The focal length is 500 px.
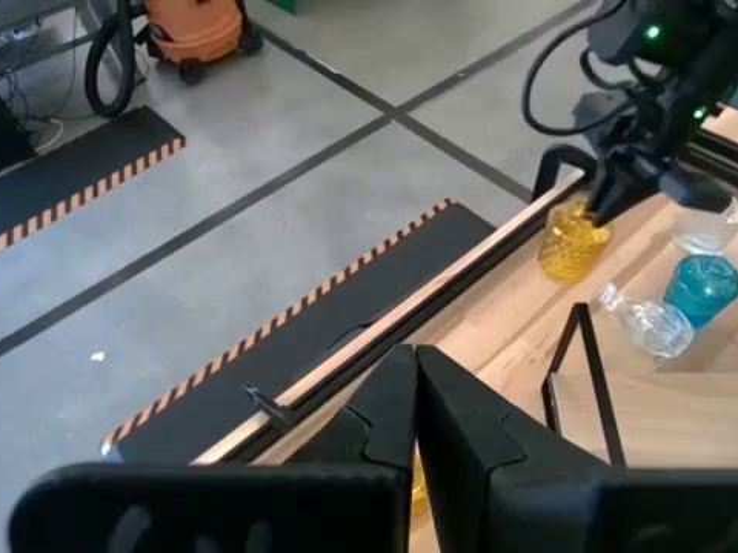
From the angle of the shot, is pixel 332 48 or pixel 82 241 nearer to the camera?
pixel 82 241

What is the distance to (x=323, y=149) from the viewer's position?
2291 millimetres

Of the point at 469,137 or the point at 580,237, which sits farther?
the point at 469,137

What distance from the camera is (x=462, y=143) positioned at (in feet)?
7.331

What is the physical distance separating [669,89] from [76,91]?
3008mm

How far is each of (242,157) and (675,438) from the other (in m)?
2.145

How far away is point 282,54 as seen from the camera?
2.865m

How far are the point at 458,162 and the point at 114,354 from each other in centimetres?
154.2

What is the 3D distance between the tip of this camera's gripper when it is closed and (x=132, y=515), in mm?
80

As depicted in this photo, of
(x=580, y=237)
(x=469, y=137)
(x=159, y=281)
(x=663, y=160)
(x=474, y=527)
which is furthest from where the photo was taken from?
(x=469, y=137)

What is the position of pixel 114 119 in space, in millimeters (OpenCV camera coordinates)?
(-1319, -817, 2584)

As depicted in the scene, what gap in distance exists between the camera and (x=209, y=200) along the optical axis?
214.2cm

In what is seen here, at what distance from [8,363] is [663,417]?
1.963 meters

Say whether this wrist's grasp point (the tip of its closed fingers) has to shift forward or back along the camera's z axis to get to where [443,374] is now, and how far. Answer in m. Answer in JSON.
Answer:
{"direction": "back", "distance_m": 0.022}

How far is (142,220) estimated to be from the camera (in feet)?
6.862

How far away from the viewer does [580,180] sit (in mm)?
780

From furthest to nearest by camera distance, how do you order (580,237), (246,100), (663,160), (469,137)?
(246,100) → (469,137) → (580,237) → (663,160)

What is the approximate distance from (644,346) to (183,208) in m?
1.923

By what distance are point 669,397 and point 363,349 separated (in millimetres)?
344

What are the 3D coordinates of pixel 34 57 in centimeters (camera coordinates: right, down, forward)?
(-171.0, -112.0, 254.4)

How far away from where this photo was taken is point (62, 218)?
213.5 centimetres

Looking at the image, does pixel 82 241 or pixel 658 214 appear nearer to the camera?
pixel 658 214

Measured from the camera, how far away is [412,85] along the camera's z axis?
8.390 ft

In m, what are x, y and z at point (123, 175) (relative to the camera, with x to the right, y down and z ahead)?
(-1.127, -0.463, 2.292)

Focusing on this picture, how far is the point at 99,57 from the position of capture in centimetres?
256.6

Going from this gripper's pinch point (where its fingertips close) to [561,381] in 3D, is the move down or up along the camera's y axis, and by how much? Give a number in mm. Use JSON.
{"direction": "down", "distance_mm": 96}

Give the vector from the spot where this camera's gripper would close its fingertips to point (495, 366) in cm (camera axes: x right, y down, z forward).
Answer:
(14.5, 9.1, 50.1)
